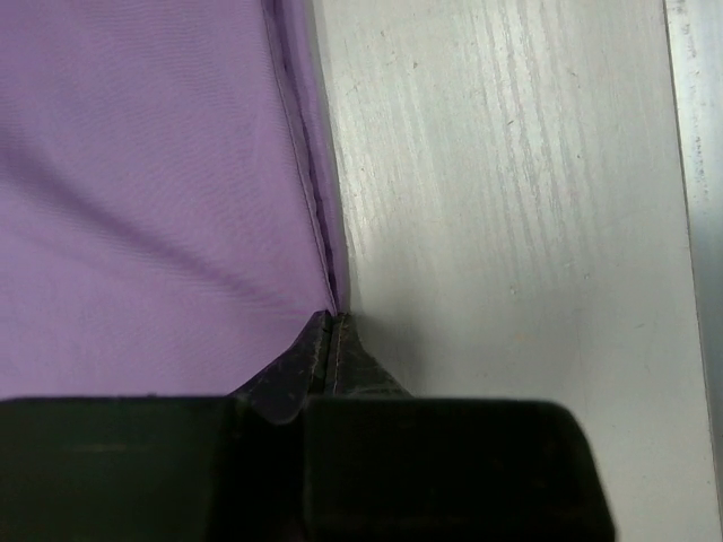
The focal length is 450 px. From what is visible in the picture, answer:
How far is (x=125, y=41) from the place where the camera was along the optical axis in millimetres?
148

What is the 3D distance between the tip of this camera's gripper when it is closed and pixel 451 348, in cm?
3.9

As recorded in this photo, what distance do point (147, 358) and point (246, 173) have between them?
0.256ft

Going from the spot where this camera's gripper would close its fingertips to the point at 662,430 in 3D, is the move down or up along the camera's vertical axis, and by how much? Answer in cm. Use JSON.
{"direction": "down", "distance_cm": 3.3}

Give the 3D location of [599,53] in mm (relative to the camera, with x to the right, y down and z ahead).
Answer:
(71, -64, 127)

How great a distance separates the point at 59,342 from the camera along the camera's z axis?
0.169 metres

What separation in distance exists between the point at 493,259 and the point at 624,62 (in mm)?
67

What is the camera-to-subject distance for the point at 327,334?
122 millimetres

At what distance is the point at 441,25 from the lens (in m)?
0.133

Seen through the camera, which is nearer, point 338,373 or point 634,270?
point 338,373

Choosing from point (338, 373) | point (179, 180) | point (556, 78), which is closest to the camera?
point (338, 373)

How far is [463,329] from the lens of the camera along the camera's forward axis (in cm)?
14.5

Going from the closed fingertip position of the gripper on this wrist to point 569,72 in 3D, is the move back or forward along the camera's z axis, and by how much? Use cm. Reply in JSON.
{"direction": "back", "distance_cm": 2.0}

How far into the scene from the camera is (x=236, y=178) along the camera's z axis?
149mm

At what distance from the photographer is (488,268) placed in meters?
0.141

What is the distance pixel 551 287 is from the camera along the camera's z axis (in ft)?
0.456

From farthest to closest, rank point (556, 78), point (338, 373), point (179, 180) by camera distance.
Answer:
point (179, 180)
point (556, 78)
point (338, 373)

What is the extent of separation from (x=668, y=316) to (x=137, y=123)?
18.4cm

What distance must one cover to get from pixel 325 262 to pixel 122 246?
0.246ft

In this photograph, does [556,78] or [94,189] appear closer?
[556,78]

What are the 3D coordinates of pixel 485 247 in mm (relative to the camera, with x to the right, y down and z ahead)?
(42, -9, 140)

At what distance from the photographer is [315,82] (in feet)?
0.462

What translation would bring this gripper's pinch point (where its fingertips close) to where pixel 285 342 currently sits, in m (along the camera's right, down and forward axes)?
(-0.018, 0.007, 0.005)

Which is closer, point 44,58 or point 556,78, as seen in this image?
point 556,78

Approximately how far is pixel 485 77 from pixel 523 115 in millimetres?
16

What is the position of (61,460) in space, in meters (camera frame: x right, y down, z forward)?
(-0.021, 0.013, 0.032)

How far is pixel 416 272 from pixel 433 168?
0.033 m
